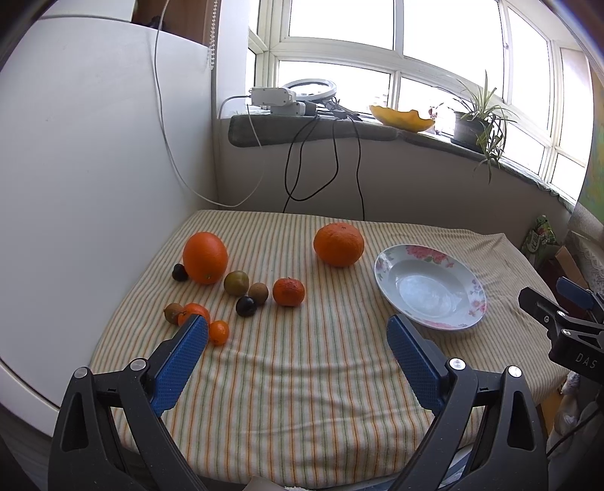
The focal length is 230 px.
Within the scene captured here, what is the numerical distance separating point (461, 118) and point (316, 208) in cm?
52.4

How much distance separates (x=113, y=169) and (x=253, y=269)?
249mm

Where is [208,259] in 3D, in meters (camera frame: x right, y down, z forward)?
(-0.114, 0.012, 0.280)

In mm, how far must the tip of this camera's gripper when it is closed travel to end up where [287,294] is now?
135

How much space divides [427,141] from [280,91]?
0.398m

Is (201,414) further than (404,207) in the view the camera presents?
No

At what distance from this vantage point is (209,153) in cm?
52.2

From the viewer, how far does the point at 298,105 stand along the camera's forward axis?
503 millimetres

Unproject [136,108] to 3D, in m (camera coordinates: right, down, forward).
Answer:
(-0.235, -0.206, 0.229)

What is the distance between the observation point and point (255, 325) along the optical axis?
0.821 ft

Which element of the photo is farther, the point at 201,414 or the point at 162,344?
the point at 201,414

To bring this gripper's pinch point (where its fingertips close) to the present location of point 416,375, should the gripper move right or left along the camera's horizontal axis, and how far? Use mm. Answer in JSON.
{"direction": "right", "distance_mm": 46}

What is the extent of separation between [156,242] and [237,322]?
22.3cm

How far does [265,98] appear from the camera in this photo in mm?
502

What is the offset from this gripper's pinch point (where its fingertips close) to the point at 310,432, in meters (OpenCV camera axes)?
(0.011, 0.121, 0.022)

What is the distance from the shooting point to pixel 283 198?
58.5cm

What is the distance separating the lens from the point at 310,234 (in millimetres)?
412

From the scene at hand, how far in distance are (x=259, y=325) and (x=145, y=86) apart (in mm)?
385

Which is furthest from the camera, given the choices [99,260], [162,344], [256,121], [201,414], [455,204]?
[455,204]

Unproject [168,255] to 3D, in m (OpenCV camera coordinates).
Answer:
(-0.216, 0.009, 0.346)

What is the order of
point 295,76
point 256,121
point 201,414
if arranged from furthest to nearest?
point 295,76, point 256,121, point 201,414

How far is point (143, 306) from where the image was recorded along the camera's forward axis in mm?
254

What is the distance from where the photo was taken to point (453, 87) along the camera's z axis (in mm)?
888

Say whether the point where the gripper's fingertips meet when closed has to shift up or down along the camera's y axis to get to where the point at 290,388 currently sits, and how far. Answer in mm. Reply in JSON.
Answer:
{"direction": "down", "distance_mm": 94}

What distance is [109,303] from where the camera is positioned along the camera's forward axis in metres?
0.231

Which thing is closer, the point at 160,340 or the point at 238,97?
the point at 160,340

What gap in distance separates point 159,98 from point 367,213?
56.4 centimetres
